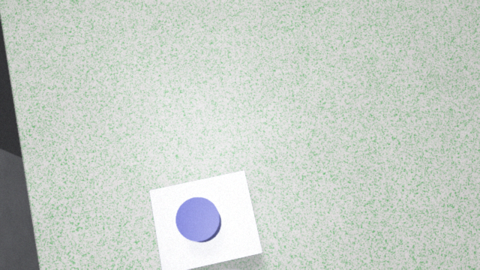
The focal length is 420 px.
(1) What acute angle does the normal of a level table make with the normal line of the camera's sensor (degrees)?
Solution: 15
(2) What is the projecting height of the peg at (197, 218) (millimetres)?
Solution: 44
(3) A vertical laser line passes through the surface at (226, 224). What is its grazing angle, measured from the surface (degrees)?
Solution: 90
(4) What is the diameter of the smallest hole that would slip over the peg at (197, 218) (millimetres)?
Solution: 34
